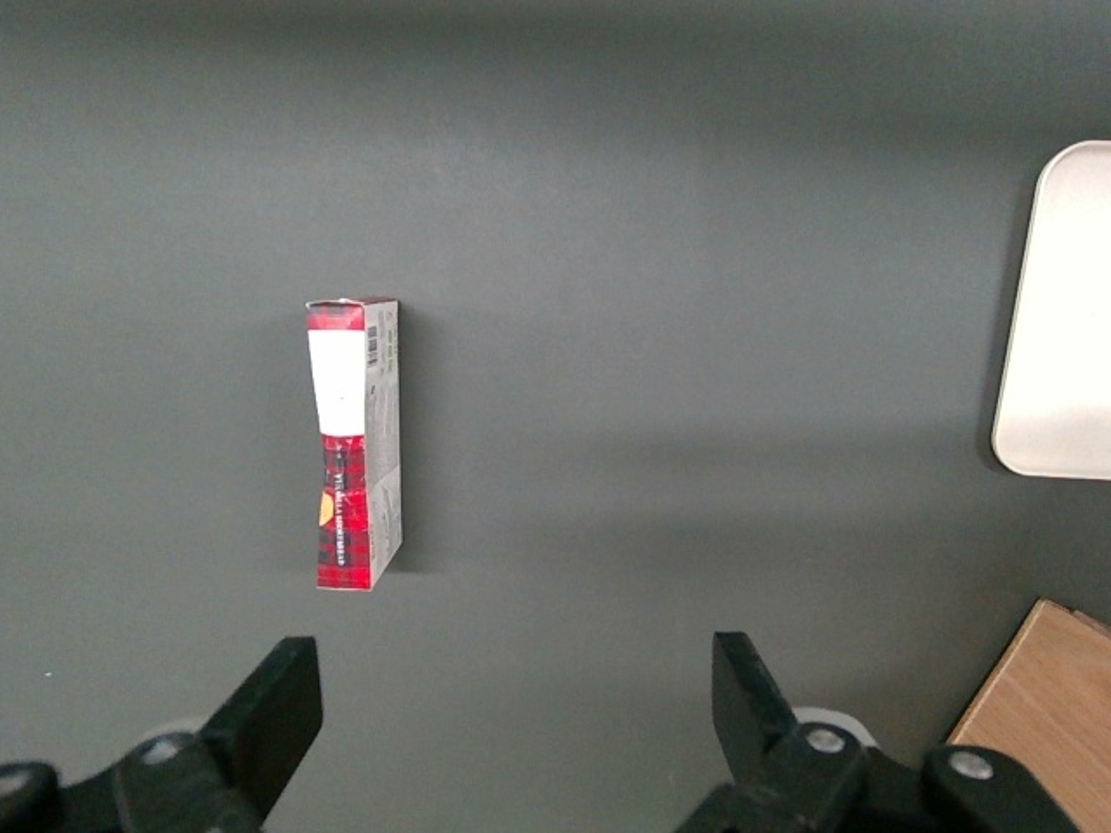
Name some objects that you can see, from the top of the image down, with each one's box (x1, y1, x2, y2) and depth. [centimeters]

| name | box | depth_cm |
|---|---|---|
| white plastic tray | [993, 141, 1111, 479] | 54.0 |
| red and white box | [307, 297, 403, 590] | 43.2 |
| brown wooden box | [950, 600, 1111, 833] | 53.7 |

